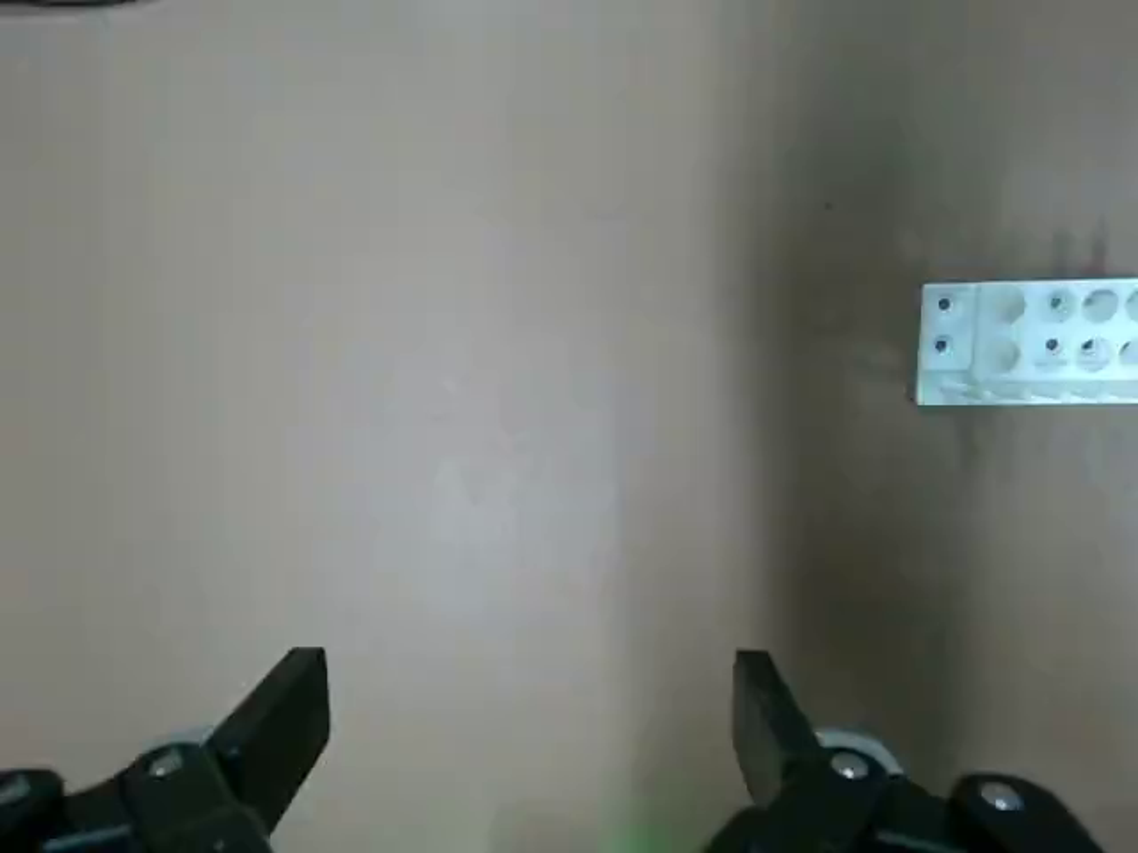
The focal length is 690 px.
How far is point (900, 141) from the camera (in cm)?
54.1
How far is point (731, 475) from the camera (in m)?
0.60
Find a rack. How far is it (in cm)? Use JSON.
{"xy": [1028, 345], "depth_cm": 51.1}
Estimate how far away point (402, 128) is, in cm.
56.4
